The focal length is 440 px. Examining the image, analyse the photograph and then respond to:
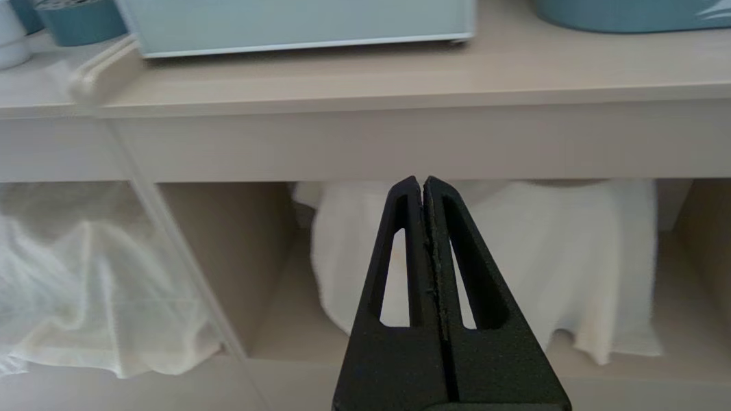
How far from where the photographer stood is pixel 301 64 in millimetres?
488

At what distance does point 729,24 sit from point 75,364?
111.7 centimetres

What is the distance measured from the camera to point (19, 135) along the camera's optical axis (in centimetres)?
52.2

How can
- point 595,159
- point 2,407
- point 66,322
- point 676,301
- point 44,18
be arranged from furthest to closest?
1. point 2,407
2. point 66,322
3. point 676,301
4. point 44,18
5. point 595,159

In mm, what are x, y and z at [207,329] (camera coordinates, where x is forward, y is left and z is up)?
(797, 281, -221)

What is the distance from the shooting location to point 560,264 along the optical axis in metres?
0.63

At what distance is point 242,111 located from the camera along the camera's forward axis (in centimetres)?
44.8

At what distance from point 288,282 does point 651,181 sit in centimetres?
65.7

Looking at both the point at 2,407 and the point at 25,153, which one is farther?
the point at 2,407

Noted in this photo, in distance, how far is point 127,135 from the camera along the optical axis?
1.645 feet

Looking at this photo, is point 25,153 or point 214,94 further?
point 25,153

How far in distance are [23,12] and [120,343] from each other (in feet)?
1.83

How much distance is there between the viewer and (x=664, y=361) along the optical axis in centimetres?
67.7

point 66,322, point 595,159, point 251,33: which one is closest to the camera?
point 595,159

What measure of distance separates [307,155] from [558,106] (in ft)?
0.83

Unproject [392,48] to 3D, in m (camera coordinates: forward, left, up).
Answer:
(0.493, -0.031, 0.173)

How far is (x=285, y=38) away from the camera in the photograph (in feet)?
1.60

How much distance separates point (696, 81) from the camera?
14.50 inches

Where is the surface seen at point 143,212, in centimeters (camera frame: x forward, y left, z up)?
(79.2, 38.7, -1.3)

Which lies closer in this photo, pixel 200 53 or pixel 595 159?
pixel 595 159

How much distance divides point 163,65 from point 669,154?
0.56 meters

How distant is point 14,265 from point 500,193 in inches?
34.83

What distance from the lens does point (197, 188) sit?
637 mm
